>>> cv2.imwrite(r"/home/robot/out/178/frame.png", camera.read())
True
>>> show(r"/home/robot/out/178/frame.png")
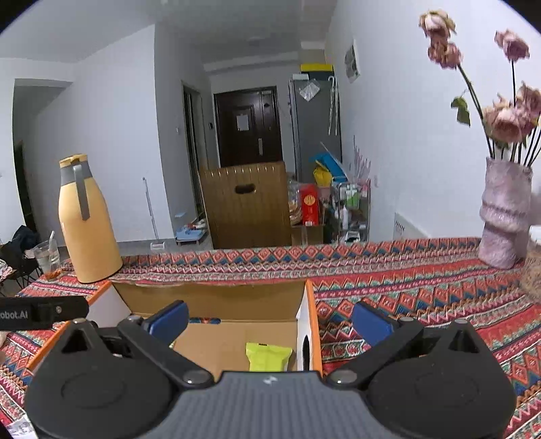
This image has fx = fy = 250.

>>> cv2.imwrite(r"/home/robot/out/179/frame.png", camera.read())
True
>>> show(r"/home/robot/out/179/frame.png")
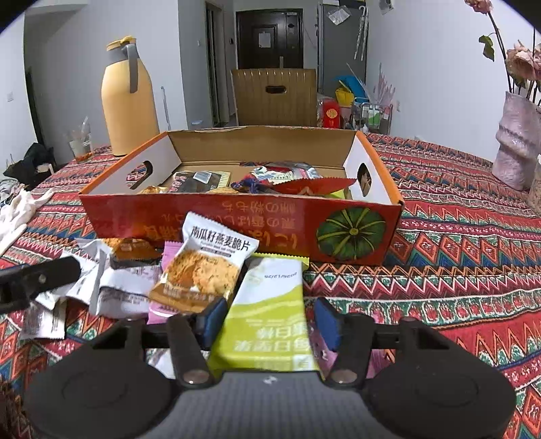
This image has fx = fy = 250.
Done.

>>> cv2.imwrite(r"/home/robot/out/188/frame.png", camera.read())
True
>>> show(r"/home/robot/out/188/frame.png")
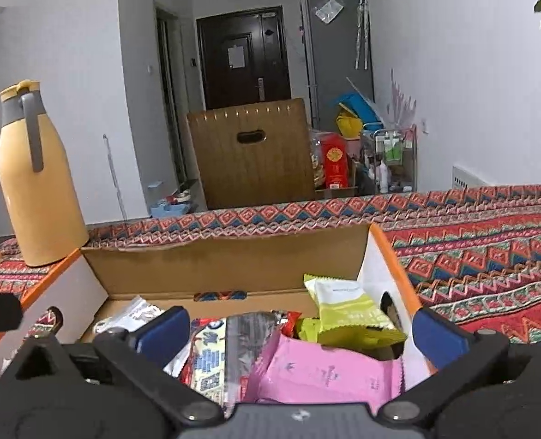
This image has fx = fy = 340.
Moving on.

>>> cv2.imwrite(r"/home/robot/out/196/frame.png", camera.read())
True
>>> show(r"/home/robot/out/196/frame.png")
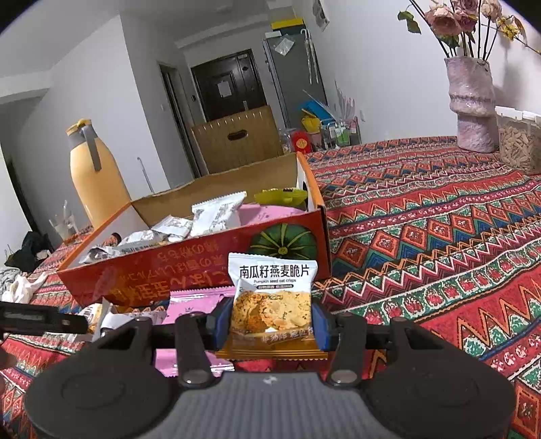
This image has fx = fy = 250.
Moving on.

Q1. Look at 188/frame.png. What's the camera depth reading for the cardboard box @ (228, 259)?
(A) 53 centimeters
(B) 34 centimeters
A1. B

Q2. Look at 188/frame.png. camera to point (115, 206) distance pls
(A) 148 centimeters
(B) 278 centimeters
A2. B

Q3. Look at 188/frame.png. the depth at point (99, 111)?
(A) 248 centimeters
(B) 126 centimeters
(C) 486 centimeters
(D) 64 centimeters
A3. A

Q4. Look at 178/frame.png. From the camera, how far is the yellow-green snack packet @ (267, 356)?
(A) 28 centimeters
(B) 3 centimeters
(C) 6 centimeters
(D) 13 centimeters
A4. A

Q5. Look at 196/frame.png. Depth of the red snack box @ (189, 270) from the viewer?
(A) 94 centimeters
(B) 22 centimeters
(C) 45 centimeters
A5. B

